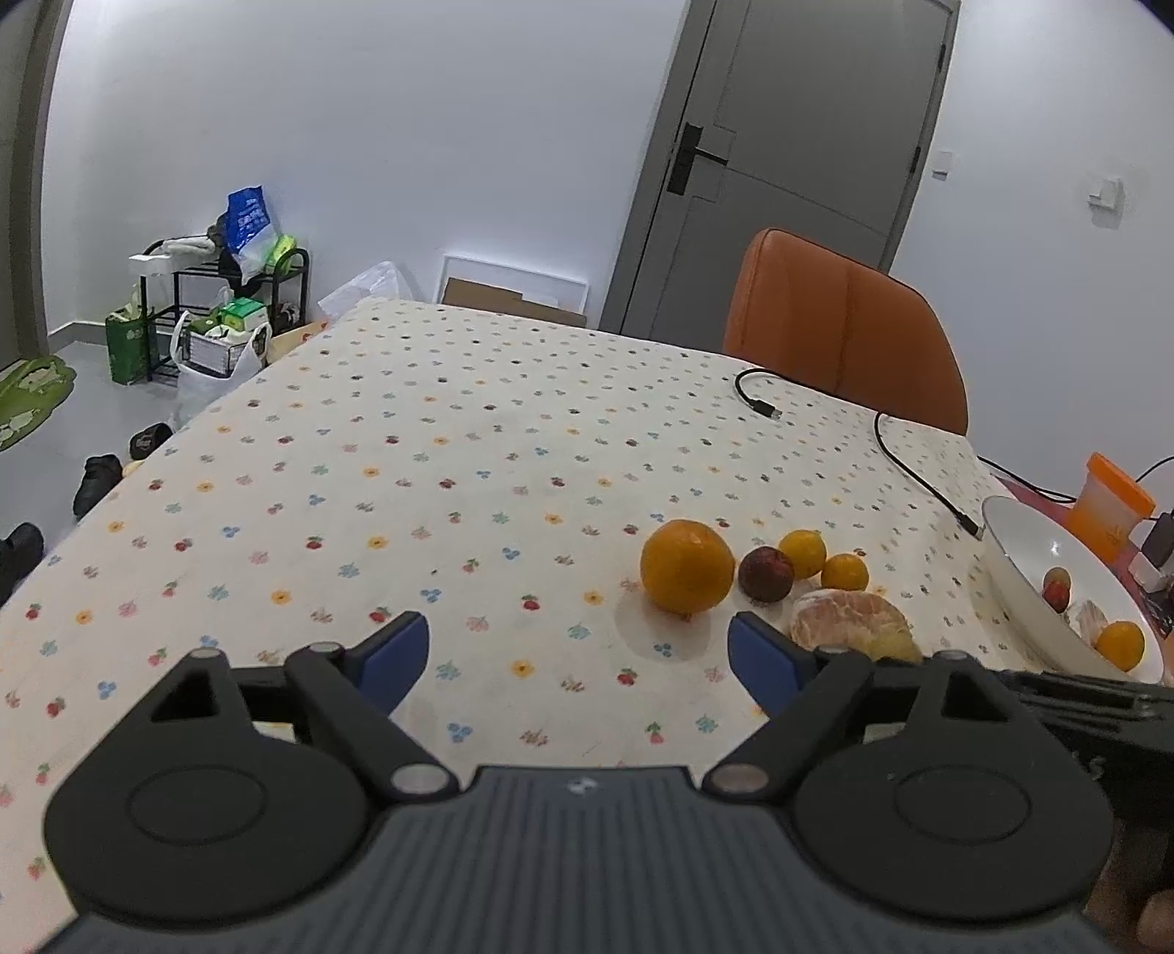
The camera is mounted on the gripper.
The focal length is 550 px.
- How far are the white plate at [1025, 541] and the small orange fruit at [687, 564] from each other in cm? Answer in JSON.
- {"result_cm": 34.3}
- open gripper how much for the small orange fruit at [687, 564] in cm? Answer in JSON.
- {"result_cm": 3.8}
